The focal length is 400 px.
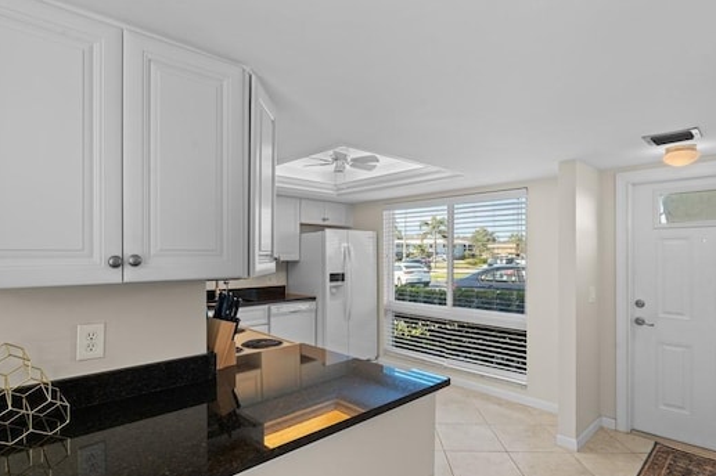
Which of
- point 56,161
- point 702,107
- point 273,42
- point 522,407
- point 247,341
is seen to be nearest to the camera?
point 56,161

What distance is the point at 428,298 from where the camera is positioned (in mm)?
4657

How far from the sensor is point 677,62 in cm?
151

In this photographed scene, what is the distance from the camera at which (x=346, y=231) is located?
481cm

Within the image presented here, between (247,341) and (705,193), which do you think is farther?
(705,193)

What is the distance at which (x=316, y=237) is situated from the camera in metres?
4.73

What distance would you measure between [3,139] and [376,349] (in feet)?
14.7

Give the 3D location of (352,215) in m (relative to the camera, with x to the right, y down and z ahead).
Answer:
(-0.07, -0.30, 5.52)

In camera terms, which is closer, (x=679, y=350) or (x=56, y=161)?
(x=56, y=161)

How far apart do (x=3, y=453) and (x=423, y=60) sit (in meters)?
1.76

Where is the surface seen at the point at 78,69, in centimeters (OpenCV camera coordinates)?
(-80, -48, 119)

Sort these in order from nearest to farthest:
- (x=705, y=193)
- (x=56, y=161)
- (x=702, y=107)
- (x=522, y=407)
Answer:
(x=56, y=161)
(x=702, y=107)
(x=705, y=193)
(x=522, y=407)

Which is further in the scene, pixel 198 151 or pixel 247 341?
pixel 247 341

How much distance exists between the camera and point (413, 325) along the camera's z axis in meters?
4.83

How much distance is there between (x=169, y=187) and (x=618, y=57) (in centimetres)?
164

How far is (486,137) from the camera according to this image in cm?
246

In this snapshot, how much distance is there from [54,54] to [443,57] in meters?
1.21

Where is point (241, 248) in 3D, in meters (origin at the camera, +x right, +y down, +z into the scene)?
(-0.43, 0.04, 1.51)

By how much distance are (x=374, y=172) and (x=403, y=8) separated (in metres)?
3.01

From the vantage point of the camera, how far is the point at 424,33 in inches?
52.5

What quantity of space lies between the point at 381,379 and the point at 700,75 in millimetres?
1772

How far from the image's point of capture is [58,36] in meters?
1.17

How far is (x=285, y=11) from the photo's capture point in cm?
123
